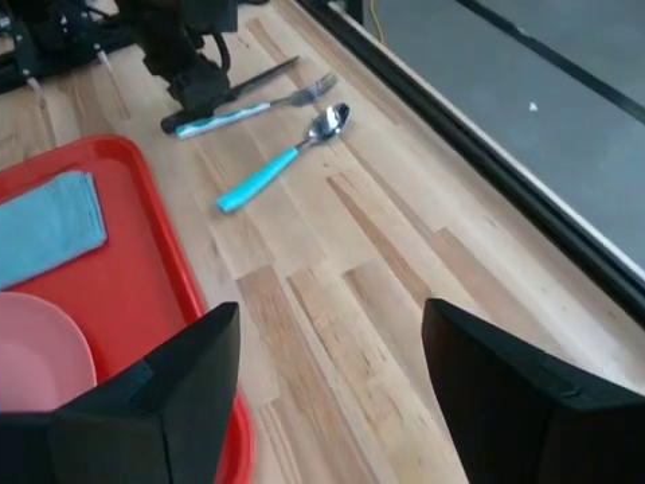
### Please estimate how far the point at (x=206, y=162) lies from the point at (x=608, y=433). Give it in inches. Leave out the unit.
19.3

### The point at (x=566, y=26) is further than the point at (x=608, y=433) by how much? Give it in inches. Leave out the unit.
80.2

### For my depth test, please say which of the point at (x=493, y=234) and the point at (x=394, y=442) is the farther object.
point at (x=493, y=234)

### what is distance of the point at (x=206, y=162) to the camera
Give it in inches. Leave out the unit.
19.6

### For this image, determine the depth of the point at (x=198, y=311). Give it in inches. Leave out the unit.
14.6

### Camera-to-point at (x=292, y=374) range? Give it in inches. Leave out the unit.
14.1

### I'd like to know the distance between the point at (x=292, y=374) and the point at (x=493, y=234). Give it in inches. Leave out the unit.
9.0

